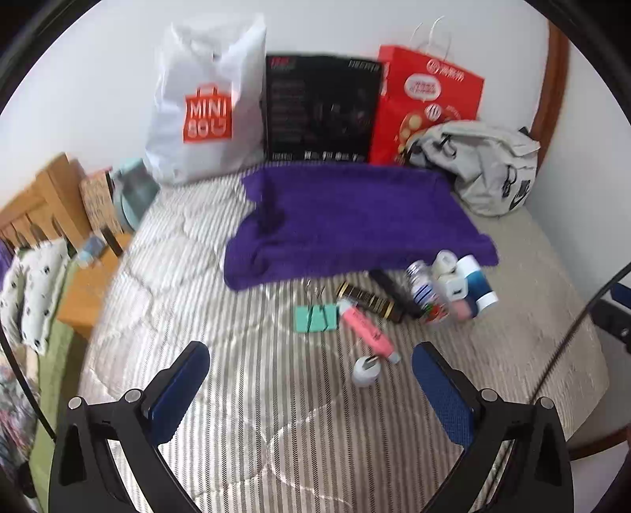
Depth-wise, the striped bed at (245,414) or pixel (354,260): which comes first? striped bed at (245,414)
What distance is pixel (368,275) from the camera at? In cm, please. 28.8
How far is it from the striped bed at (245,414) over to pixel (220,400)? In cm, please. 2.7
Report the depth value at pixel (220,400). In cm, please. 19.1
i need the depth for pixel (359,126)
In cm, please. 40.3
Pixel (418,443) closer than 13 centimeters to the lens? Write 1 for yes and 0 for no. 0
